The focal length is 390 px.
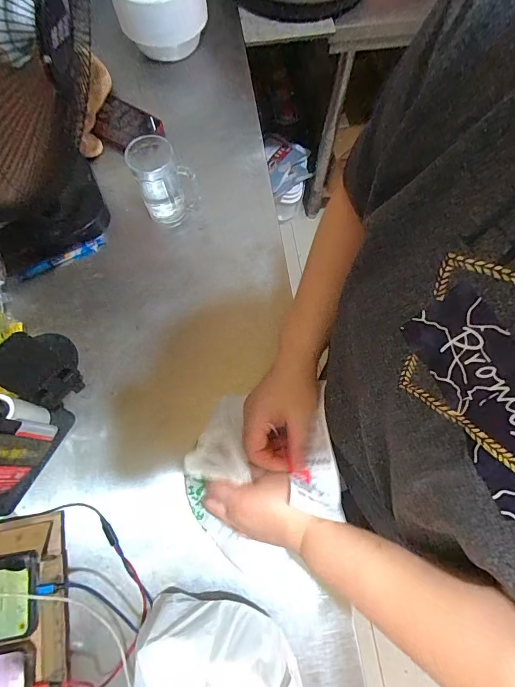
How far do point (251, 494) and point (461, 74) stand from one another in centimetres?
35.7

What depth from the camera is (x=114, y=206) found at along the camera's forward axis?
0.672 metres

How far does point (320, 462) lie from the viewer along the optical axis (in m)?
0.411

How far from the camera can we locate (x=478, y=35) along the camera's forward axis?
0.622 feet

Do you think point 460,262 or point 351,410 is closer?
point 460,262

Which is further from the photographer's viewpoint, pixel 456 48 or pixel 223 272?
pixel 223 272

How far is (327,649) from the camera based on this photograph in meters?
0.462

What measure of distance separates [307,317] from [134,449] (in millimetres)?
313

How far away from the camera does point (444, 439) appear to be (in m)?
0.242

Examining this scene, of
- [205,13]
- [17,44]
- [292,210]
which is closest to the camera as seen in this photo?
[17,44]

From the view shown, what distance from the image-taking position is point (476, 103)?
198 mm

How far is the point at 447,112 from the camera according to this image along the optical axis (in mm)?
214

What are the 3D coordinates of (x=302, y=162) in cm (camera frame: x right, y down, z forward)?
(20.0, -80.8, 172.2)

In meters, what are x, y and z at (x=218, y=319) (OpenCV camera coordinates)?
(-0.060, -0.037, 0.593)

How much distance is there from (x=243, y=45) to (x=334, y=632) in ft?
4.331

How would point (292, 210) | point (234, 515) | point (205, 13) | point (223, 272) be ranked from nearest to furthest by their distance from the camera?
1. point (234, 515)
2. point (223, 272)
3. point (205, 13)
4. point (292, 210)

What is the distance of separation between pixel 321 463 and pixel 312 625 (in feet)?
0.731

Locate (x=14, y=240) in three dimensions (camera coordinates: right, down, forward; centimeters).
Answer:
(-37.6, -16.0, 59.8)

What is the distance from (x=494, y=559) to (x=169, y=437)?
0.421m

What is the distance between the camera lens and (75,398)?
0.554 meters

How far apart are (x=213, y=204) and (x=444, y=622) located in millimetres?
632

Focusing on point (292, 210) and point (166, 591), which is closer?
point (166, 591)

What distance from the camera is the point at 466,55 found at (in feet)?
0.641
